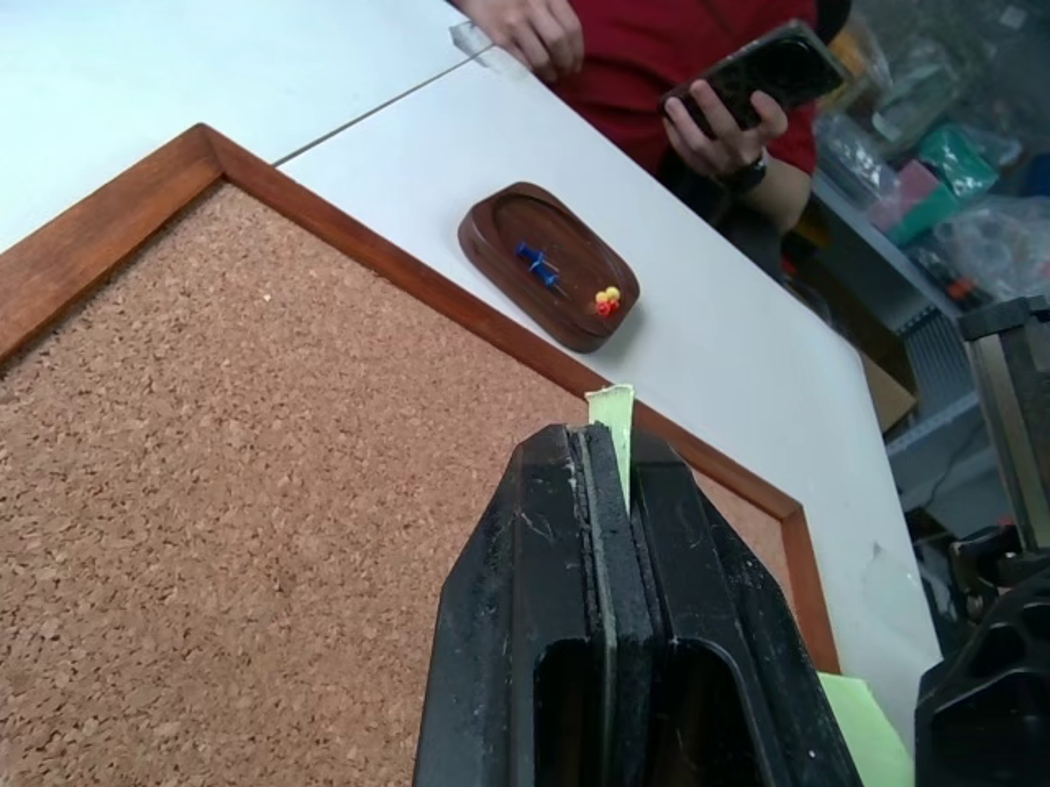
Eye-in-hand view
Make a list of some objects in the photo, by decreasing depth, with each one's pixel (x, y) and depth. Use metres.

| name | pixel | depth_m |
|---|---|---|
| blue push pin | [540, 268] | 0.302 |
| brown wooden tray | [489, 235] | 0.292 |
| cork board | [241, 484] | 0.154 |

